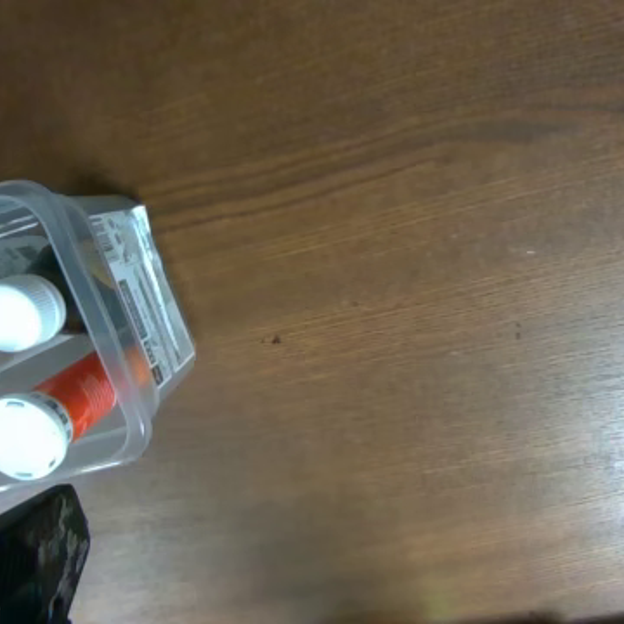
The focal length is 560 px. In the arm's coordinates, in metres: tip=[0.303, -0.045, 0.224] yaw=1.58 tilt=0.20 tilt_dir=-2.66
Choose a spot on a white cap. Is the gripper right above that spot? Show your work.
White cap: pixel (19, 309)
Going straight down, the gripper lands at: (396, 271)
Offset right in the image ~ -0.145 m
Offset up in the image ~ 0.001 m
Image right, in the arm's axes = (cos(yaw), sin(yaw)) = (cos(1.58), sin(1.58)) = (-0.009, 1.000)
Image up, in the arm's axes = (-sin(yaw), cos(yaw)) = (-1.000, -0.009)
Move = offset right * image right + offset up * image up = -0.145 * (-0.009, 1.000) + 0.001 * (-1.000, -0.009) = (0.000, -0.145) m
Goal = tip + move = (0.303, -0.045) + (0.000, -0.145) = (0.303, -0.190) m
Distance to move = sqrt(0.000**2 + (-0.145)**2) = 0.145 m
Lined up (within 0.02 m)? 0.145 >= 0.02, so no
